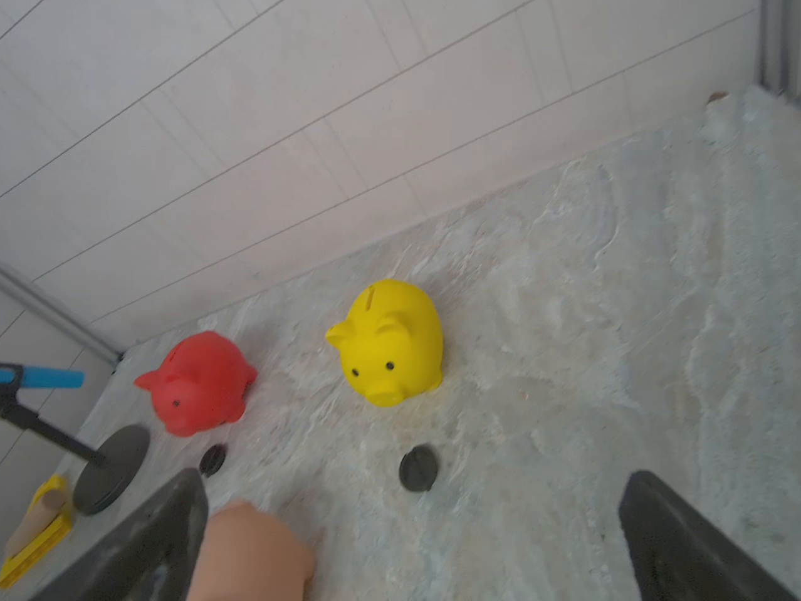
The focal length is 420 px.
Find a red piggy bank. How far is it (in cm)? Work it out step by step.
Location: (200, 383)
Edges: (172, 350), (228, 421)
Apparent size = √((228 − 172)² + (421 − 350)²) = 90 px
Actual size ≈ 10.8 cm
Distance = focal length × actual size / apparent size = 420 × 10.8 / 90 = 50.4 cm
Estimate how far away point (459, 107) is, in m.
0.560
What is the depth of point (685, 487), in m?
0.281
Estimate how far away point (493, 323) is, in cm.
44.7
